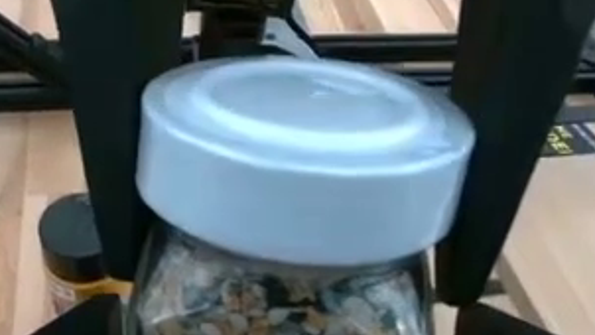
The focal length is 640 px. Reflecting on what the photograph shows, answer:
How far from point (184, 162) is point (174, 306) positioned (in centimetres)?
1.9

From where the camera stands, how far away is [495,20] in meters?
0.090

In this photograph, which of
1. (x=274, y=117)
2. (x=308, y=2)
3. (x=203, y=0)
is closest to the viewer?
(x=274, y=117)

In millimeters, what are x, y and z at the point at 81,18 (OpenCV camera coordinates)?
(-30, -21, 88)

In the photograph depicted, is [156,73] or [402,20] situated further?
[402,20]

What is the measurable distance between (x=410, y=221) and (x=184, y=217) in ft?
0.088

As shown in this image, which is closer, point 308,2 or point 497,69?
point 497,69

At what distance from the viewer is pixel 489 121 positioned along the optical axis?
88 millimetres

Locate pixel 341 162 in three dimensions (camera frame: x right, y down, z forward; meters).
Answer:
(0.005, 0.000, 0.072)

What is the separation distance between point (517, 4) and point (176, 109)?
46 mm

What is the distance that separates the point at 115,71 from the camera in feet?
0.291

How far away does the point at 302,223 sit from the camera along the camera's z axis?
7.2 centimetres

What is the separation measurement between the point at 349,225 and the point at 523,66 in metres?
0.034

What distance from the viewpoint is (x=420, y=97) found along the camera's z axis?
0.094m

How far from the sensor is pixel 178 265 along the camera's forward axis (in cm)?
8.0

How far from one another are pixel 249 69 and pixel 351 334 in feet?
0.138

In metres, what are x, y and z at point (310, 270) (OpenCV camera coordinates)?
(0.001, 0.012, 0.077)

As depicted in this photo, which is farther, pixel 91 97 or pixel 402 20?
pixel 402 20

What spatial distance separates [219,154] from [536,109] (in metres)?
0.043

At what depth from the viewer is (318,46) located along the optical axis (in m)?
0.628

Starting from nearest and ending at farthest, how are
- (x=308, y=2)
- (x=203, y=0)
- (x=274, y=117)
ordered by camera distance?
1. (x=274, y=117)
2. (x=203, y=0)
3. (x=308, y=2)

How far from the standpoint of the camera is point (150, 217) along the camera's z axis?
0.094 meters

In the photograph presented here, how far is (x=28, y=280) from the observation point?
0.418m
